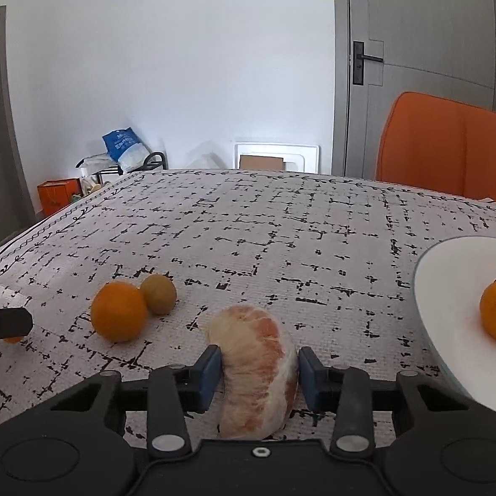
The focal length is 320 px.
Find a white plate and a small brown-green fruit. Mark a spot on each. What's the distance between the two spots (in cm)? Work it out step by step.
White plate: pixel (446, 295), depth ≈ 18.1 cm
Small brown-green fruit: pixel (158, 293), depth ≈ 19.6 cm
Offset in the image plane ≈ 18.8 cm
Depth offset = 19.6 − 18.1 = 1.5 cm
Distance = √(offset in the image plane² + depth offset²) = √(18.8² + 1.5²) = 18.9 cm
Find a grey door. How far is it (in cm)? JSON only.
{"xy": [417, 84], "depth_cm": 118.7}
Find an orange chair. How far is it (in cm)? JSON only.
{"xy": [463, 156], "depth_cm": 58.0}
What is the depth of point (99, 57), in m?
1.472
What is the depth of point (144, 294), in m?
0.194
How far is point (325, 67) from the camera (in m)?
1.278
